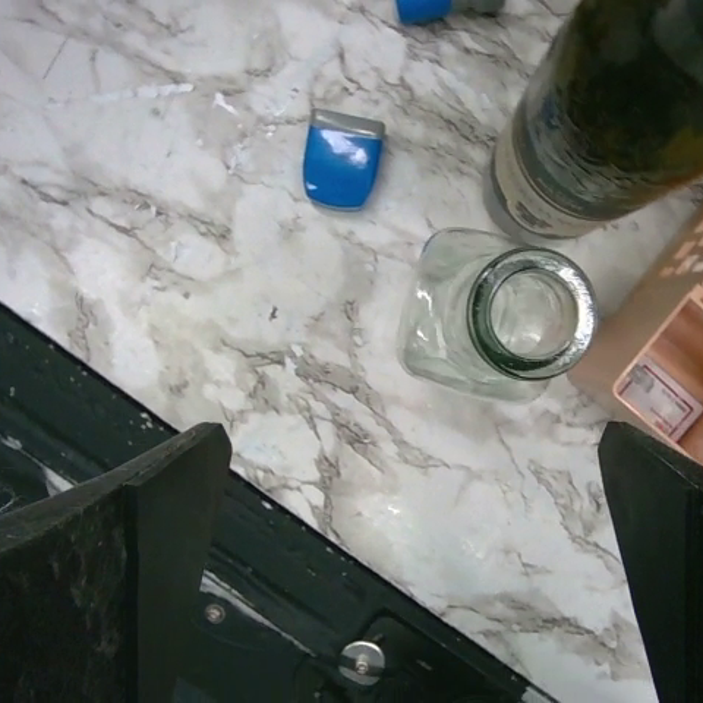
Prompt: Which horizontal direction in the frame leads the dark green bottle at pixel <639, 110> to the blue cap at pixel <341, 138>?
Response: left

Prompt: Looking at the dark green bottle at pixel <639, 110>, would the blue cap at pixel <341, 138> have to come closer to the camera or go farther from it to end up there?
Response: closer

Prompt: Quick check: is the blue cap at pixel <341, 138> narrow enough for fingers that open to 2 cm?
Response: no

